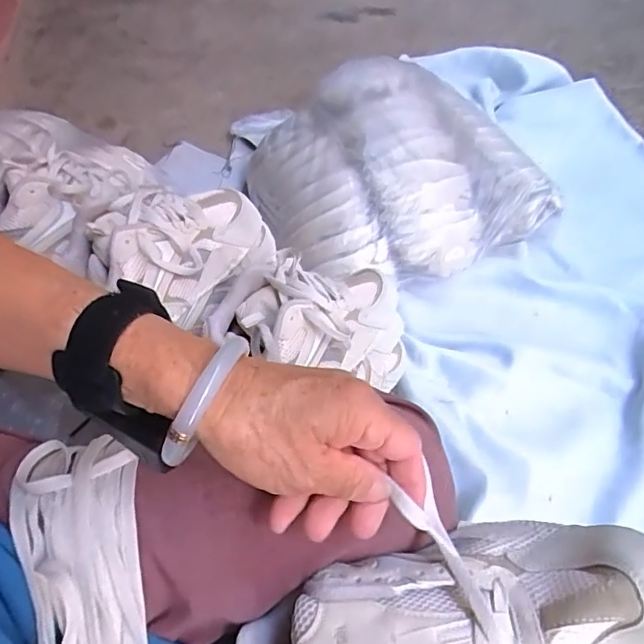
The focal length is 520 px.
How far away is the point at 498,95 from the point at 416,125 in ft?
1.32

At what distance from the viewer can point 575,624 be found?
0.805 ft

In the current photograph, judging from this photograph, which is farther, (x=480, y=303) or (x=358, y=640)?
(x=480, y=303)

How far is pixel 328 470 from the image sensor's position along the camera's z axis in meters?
0.24

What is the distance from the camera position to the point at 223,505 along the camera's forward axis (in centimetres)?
29.6

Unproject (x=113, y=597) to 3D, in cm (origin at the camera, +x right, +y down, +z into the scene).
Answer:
(-11.1, 14.6, 27.8)

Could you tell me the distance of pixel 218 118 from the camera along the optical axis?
1106 millimetres

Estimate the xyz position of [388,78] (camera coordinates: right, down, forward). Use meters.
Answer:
(0.107, -0.392, 0.845)

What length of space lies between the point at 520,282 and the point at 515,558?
2.017 feet

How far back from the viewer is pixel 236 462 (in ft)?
0.74

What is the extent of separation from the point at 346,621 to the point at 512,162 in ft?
2.43

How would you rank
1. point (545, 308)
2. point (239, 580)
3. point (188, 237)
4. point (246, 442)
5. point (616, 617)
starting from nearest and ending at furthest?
point (246, 442) < point (616, 617) < point (239, 580) < point (188, 237) < point (545, 308)

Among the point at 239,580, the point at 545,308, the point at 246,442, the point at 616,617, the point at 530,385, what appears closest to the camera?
the point at 246,442

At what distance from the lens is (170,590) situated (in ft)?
0.97

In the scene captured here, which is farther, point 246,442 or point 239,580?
point 239,580

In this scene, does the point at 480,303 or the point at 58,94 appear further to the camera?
the point at 58,94

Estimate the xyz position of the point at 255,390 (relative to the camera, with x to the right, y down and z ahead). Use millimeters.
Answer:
(-29, 30, 229)

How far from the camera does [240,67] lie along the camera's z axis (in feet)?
3.88

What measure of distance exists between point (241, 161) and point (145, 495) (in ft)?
2.85

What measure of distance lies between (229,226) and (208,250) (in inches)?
1.47

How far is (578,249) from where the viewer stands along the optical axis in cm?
97.0

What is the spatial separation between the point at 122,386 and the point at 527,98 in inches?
43.03

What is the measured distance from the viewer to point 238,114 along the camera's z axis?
1.09 meters
